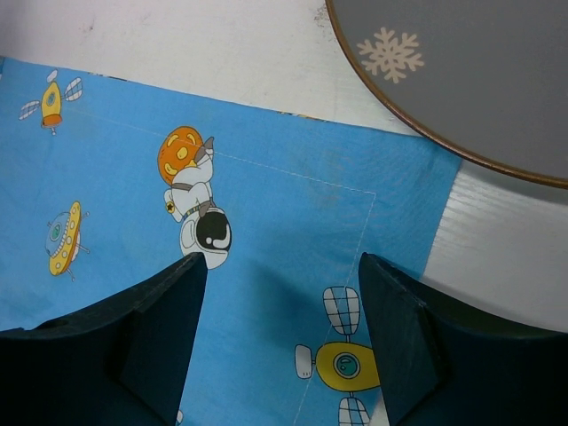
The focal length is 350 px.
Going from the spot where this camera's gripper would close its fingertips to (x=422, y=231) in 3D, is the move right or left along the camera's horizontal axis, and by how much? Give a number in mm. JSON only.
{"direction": "right", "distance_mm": 57}

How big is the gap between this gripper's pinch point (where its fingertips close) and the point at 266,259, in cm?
2.4

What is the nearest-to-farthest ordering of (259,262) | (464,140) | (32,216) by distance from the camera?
(464,140), (259,262), (32,216)

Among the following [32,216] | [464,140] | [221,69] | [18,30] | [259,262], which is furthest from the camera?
[18,30]

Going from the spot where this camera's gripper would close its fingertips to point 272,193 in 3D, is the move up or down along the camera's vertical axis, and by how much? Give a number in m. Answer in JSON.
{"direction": "up", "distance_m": 0.030}

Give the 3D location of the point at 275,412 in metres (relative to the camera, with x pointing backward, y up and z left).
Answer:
(-0.163, -0.094, 0.002)

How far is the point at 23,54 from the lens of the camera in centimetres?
30.0

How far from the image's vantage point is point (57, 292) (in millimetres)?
246

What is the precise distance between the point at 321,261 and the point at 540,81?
10.5 cm

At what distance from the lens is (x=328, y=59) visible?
0.17 metres

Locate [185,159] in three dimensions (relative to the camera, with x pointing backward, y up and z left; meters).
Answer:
(-0.202, 0.030, 0.055)

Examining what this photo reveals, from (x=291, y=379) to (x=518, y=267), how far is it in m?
0.10

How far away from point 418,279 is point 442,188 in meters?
0.04

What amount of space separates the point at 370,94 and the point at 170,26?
0.466 feet

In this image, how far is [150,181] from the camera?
21.4 cm

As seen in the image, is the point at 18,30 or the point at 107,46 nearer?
the point at 107,46

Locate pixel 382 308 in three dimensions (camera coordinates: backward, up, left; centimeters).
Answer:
(-11.6, -3.2, -3.4)

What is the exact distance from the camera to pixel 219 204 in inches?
7.39

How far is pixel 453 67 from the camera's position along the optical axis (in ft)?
0.42

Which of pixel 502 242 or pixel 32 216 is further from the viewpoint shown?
pixel 32 216

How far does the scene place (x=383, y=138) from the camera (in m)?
0.15

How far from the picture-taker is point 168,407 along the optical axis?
0.10 m

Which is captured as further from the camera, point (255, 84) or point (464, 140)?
point (255, 84)

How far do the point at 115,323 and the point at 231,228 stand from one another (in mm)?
111

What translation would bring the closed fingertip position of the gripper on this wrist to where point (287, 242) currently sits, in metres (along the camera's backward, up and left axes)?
(-0.018, 0.006, -0.003)

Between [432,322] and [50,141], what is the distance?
0.971 ft

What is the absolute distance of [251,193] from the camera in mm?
179
